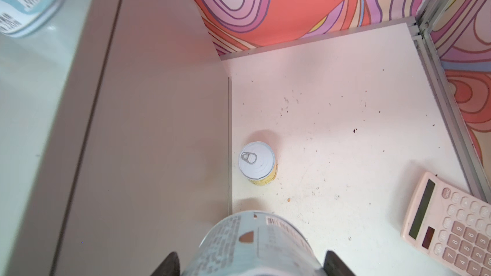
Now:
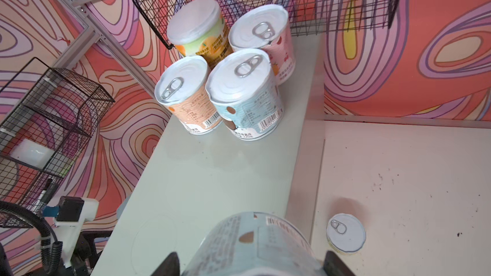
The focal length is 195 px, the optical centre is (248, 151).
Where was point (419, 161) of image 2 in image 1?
[316, 76]
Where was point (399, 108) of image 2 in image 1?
[293, 28]
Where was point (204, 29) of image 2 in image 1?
out of view
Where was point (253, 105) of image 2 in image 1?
out of view
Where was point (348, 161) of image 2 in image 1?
[256, 93]
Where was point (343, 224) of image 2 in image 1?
[253, 153]
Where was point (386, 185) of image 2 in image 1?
[292, 107]
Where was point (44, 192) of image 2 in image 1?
out of view
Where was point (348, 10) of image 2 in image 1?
out of view
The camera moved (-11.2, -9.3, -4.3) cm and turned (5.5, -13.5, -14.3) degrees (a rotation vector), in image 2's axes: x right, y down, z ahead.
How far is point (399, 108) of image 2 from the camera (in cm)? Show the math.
Same point in image 1: (293, 28)
Lens distortion: small, but non-square pixels can throw off triangulation
Depth by eye ~ 54.1 cm
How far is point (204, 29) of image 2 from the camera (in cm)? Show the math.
Same point in image 1: out of view, so can't triangulate
Depth by eye ~ 23.5 cm
